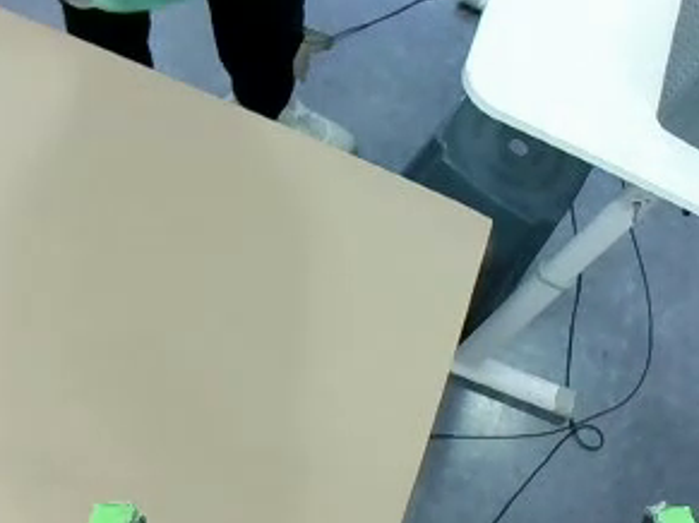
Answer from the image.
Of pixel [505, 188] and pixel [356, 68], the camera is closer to pixel [505, 188].
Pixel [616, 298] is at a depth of 191.3 cm.
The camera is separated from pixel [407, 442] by 72.8 cm.
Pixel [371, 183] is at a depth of 82.9 cm.
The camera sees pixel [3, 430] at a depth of 64.6 cm.
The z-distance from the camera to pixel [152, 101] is 80.7 cm.
